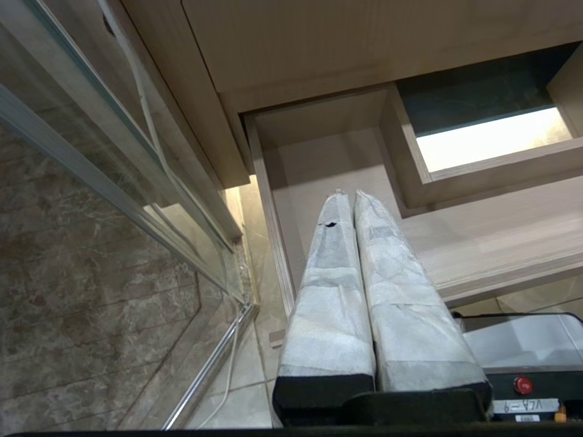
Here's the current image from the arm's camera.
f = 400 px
the surface at (540, 408) depth value ... 60.5 cm
camera-nearest of the surface at (36, 103) and the surface at (471, 132) ... The surface at (36, 103)
the surface at (454, 141) or the surface at (256, 63) farther away ... The surface at (454, 141)
estimated 3D distance, the surface at (454, 141) to the surface at (153, 219) ... 64.3 cm
the surface at (153, 219) camera depth ... 44.3 cm
distance the surface at (540, 408) to the surface at (128, 101) ... 76.0 cm
the surface at (36, 103) / the surface at (256, 63) distance ... 30.7 cm
